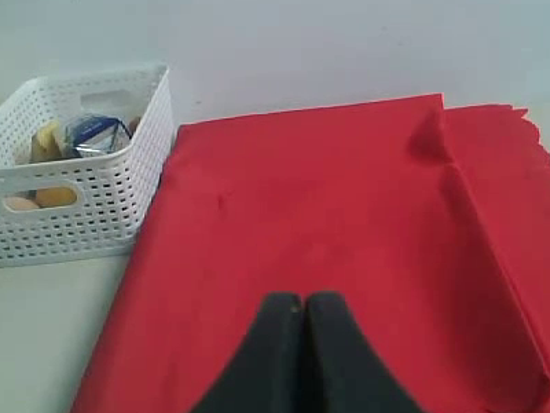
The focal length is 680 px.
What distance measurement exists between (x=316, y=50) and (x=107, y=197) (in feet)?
0.878

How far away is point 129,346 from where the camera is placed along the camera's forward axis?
1.371 ft

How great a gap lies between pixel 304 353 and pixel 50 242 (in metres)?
0.473

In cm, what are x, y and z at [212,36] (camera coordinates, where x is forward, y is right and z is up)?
(65.8, -6.2, 16.7)

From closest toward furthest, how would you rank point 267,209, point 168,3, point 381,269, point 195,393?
point 195,393
point 381,269
point 267,209
point 168,3

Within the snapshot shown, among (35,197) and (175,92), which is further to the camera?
(175,92)

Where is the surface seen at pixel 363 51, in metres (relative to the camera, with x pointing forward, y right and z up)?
(0.661, 0.088, 0.154)

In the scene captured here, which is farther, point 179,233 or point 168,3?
point 168,3

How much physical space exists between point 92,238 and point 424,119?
30.7 centimetres

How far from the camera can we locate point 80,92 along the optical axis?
687 millimetres

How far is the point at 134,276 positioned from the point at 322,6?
0.322 metres

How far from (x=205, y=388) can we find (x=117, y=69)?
391mm

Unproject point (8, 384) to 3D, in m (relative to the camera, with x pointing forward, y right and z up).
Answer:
(0.428, -0.160, -0.106)

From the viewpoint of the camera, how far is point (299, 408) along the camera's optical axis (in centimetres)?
10.1

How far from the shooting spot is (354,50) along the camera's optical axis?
2.167 ft

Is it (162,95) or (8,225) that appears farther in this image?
(162,95)

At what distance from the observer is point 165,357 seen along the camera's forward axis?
412 millimetres

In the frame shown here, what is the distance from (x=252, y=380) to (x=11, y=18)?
65.3cm

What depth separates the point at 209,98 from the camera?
694 mm

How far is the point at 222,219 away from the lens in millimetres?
541

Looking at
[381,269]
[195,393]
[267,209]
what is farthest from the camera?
[267,209]

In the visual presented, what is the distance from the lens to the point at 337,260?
475 millimetres

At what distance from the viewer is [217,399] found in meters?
0.084
